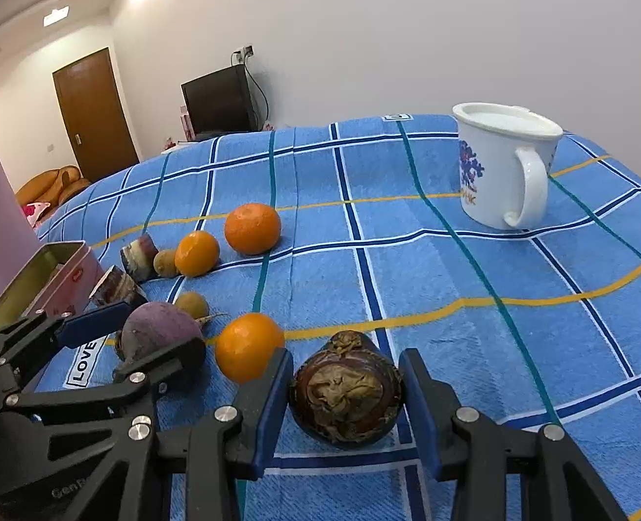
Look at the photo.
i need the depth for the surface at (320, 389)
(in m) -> It's roughly 0.10 meters from the lens.
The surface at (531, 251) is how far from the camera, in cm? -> About 20 centimeters.
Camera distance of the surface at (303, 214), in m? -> I'd say 0.28 meters.
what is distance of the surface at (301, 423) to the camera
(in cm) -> That's 10 centimeters.
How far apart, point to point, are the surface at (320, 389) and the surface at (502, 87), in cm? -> It comes to 118 centimeters.
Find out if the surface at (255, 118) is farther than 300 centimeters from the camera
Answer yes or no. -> No.
